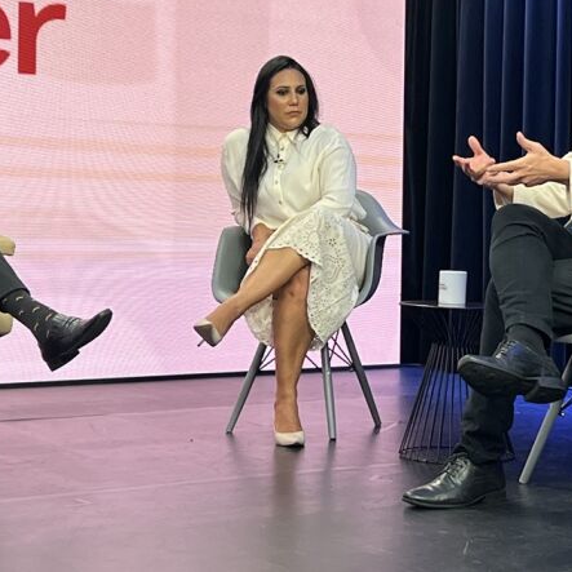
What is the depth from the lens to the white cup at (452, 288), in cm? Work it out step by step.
Edge pixels: (452, 269), (452, 307)
Actual span across the line of sight ≈ 10.1 cm
Span in pixels = 307 - 269 = 38 px
Focal length ≈ 1210 px
Distance from the camera = focal length · actual span / span in pixels = 1210 · 10.1 / 38 = 321.6 cm
